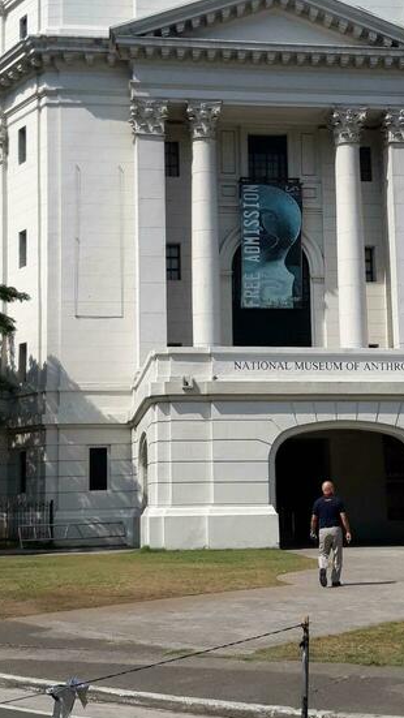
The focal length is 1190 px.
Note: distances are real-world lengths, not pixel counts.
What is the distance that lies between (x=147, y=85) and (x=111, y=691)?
123 feet

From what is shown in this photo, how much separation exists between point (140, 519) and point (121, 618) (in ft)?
76.2

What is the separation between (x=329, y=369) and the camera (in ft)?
121

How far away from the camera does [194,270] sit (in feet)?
152

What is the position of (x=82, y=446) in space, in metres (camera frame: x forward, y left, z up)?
(46.28, 4.63, -3.38)

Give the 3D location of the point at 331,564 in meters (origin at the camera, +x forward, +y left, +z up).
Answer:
(22.29, -2.42, -3.84)

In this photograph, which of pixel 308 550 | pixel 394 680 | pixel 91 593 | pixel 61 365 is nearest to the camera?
pixel 394 680

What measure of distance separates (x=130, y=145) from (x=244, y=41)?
243 inches

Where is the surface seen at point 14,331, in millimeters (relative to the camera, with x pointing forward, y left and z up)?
(48312, 7603, 1119)

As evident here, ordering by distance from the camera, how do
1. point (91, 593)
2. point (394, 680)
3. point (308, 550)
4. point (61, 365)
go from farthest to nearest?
point (61, 365), point (308, 550), point (91, 593), point (394, 680)

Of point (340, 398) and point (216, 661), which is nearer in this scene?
point (216, 661)

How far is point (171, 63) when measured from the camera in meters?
47.1

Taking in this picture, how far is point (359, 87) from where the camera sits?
47.8m

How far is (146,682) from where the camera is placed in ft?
41.7

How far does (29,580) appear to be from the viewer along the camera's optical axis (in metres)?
25.3

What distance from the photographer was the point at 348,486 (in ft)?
149

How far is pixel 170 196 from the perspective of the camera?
160 feet

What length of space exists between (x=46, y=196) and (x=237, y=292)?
879cm

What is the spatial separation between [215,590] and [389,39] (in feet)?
103

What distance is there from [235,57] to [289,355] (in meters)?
16.0

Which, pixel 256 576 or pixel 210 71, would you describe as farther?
pixel 210 71

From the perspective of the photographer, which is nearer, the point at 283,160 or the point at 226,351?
the point at 226,351

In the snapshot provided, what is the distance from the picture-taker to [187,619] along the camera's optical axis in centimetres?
1791
